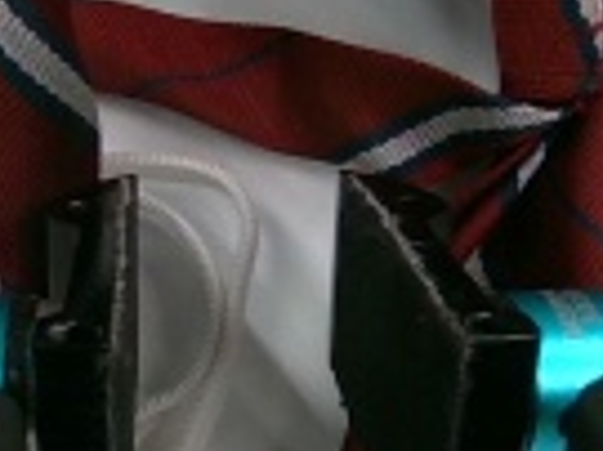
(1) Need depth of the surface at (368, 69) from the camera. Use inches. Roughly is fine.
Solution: ~4 inches
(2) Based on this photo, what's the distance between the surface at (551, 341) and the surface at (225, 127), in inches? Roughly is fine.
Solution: ~2 inches
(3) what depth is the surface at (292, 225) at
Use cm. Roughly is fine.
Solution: ~12 centimetres
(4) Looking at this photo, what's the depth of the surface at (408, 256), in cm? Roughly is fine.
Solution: ~8 centimetres
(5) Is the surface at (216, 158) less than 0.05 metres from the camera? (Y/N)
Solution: N
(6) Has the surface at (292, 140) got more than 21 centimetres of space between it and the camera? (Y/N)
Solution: N
